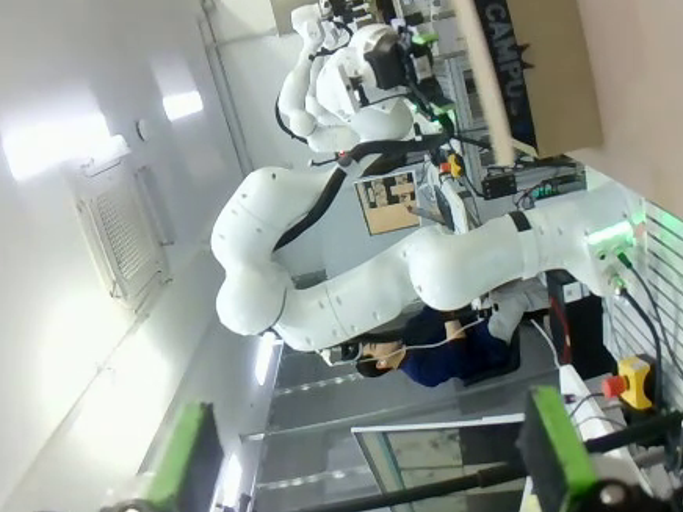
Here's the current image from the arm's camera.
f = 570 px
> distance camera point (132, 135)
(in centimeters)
About 345.5 centimeters from the camera.
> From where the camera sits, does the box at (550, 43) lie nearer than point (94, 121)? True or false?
true
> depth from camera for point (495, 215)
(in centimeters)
251.0 centimeters or so.
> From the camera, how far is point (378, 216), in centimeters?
Around 364.1 centimeters.
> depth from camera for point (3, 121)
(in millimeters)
About 2155 millimeters.
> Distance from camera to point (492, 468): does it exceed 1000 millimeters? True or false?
false
